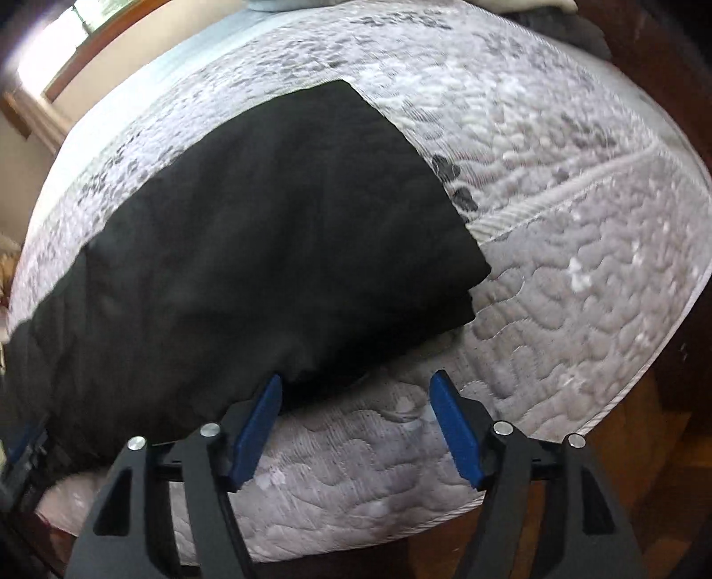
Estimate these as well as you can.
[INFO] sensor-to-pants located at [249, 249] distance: 13.1 centimetres
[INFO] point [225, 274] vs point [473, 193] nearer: point [225, 274]
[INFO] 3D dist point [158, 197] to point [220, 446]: 18.6 centimetres
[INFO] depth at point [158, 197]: 15.4 centimetres
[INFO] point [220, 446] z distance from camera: 6.4 centimetres
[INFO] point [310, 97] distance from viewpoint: 16.5 centimetres
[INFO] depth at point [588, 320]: 12.3 centimetres
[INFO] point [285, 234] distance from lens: 13.1 centimetres
